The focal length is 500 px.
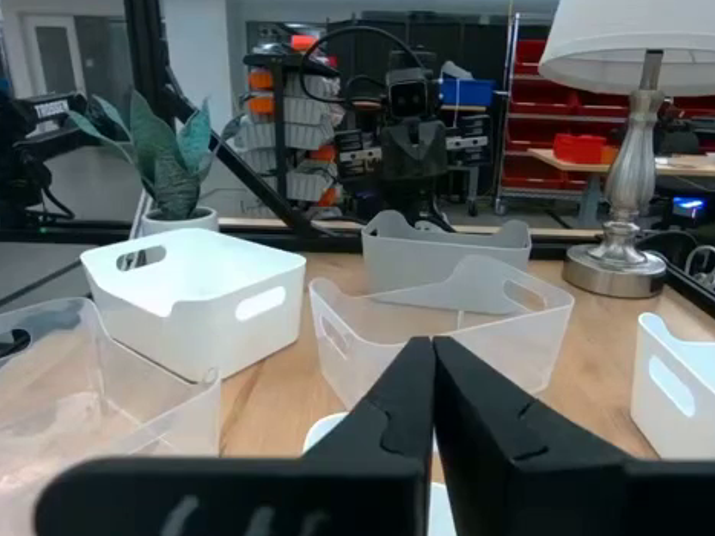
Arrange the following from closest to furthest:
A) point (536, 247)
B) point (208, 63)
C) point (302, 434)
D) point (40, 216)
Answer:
point (302, 434)
point (536, 247)
point (40, 216)
point (208, 63)

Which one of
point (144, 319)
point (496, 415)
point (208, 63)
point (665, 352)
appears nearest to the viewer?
point (496, 415)

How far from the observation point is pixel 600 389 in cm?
41.0

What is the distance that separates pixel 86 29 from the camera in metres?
4.04

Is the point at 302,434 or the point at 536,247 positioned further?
the point at 536,247

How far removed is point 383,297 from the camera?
581 mm

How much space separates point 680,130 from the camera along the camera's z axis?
2.63 meters

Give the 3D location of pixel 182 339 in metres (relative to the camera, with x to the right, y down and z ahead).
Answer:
(-0.141, 0.058, 0.408)

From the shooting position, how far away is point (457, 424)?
81 millimetres

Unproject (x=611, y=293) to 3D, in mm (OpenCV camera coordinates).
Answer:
(314, 31, 596)

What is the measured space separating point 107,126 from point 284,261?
330 mm

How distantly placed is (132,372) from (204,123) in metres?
0.39

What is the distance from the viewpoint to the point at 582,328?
518 millimetres

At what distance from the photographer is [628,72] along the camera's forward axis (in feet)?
1.97

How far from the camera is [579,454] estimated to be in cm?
5.7

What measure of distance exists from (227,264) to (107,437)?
0.23 m

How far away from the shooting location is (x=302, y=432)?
0.36 m

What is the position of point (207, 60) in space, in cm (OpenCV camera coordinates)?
(-123.7, -171.5, 415.9)

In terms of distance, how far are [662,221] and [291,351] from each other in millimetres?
3661

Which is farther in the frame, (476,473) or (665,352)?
(665,352)

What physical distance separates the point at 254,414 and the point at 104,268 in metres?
0.24

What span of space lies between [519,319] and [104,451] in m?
0.31

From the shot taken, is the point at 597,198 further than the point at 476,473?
Yes
